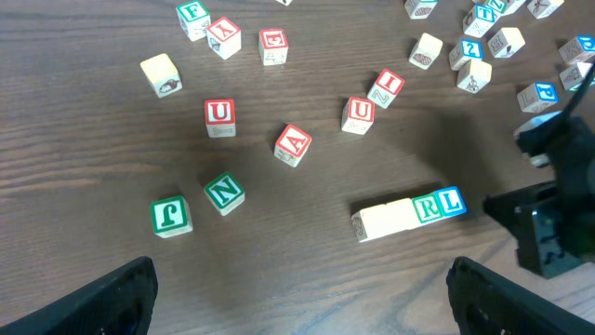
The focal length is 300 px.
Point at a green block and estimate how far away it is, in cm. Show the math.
Pixel: (224, 190)
Opposite edges: (212, 203), (238, 183)
Span in pixels = √((238 - 212)² + (203 - 183)²) = 33 px
Actual span ≈ 3.0 cm
Distance from the camera = focal length · actual span / span in pixels = 300 · 3.0 / 33 = 27.3 cm
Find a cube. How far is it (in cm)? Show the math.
Pixel: (160, 70)
Opposite edges: (149, 81), (176, 68)
Span in pixels = √((176 - 149)² + (81 - 68)²) = 30 px
Actual span ≈ 3.1 cm
Distance from the camera = focal length · actual span / span in pixels = 300 · 3.1 / 30 = 31.0 cm
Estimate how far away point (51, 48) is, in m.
0.344
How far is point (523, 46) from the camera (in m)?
0.484
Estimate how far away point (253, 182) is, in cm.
32.6
